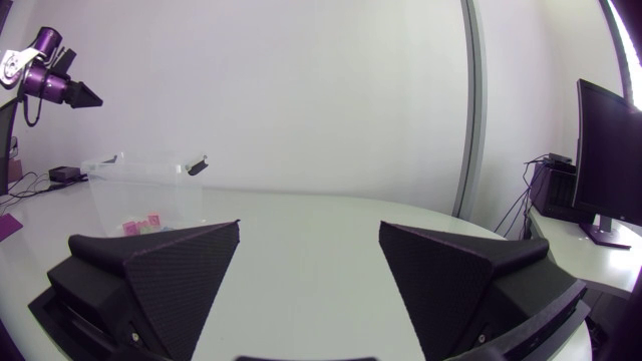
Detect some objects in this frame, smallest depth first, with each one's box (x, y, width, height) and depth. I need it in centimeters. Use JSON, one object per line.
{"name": "clear plastic bin", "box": [81, 152, 124, 85], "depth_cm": 33.7}
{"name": "pink small package", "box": [122, 222, 17, 14], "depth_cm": 37.5}

